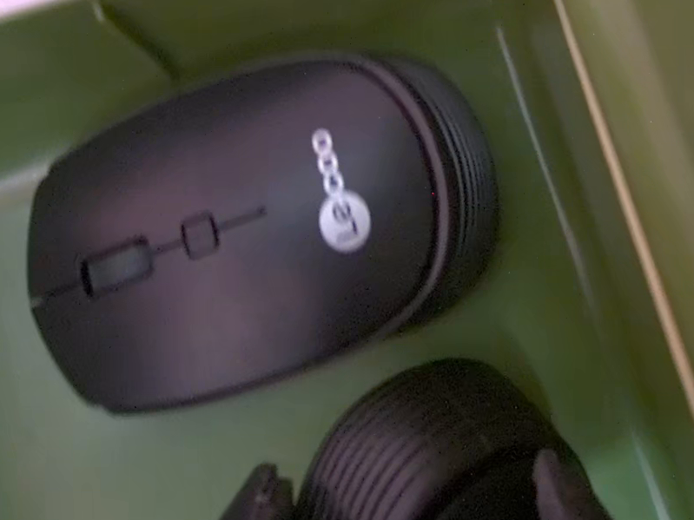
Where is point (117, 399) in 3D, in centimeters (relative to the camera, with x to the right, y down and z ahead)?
(-4.1, 2.3, 11.6)

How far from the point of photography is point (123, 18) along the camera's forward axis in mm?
116

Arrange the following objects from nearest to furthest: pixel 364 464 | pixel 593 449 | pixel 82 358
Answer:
pixel 364 464 → pixel 82 358 → pixel 593 449

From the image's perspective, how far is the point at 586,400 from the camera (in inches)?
5.41

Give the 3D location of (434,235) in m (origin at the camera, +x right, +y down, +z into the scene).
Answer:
(0.017, -0.005, 0.107)

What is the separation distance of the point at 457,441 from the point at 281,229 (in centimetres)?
4.7

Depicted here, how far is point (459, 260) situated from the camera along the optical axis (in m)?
0.114

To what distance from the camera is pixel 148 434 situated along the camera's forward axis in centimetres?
14.6

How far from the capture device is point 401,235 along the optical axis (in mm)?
108

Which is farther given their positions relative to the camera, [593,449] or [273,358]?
[593,449]

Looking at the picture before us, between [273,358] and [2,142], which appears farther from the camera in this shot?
[2,142]

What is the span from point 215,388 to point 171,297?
0.69 inches

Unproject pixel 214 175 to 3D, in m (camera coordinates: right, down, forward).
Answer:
(-0.024, -0.016, 0.112)

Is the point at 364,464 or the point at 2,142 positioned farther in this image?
the point at 2,142

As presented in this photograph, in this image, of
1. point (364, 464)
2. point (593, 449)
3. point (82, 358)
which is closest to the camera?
point (364, 464)

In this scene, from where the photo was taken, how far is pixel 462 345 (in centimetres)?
14.0

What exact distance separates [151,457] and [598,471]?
4.03 inches

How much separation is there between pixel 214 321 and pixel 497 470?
0.181ft

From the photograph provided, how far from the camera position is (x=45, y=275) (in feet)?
0.390

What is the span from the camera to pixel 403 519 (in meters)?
0.085

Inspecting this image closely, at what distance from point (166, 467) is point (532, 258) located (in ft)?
0.315

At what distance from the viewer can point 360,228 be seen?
0.357ft

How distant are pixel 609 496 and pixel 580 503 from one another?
63mm
